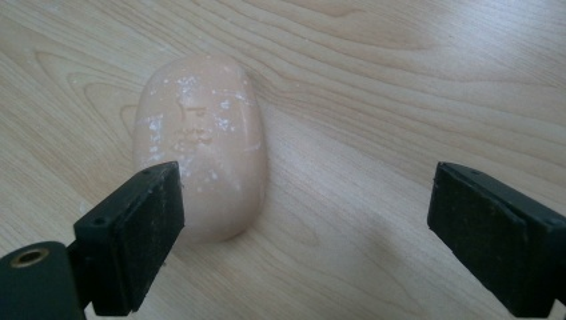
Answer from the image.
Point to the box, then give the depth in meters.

No box in this image.

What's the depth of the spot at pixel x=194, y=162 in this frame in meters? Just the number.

0.114

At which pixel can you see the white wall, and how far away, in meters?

Not in the image.

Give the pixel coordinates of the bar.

x=200, y=143

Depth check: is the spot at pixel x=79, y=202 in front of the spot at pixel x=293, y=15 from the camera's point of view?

Yes.

